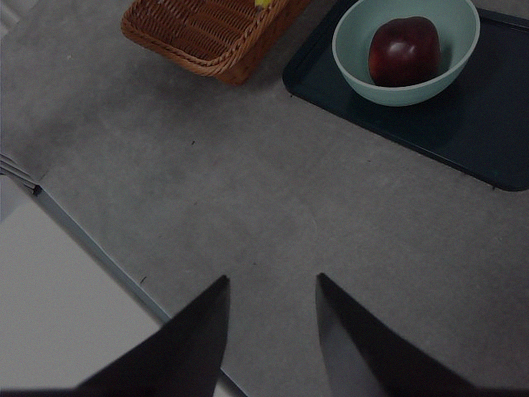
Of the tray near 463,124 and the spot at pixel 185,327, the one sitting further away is the tray near 463,124.
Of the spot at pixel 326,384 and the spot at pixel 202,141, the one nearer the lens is the spot at pixel 326,384.
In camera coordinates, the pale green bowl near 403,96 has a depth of 0.307 m.
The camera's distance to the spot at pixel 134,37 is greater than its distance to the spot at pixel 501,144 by 0.124 m.
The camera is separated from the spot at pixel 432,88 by 0.299 m.
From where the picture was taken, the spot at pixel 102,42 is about 0.555 m away.
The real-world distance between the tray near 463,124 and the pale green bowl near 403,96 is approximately 0.069 m.
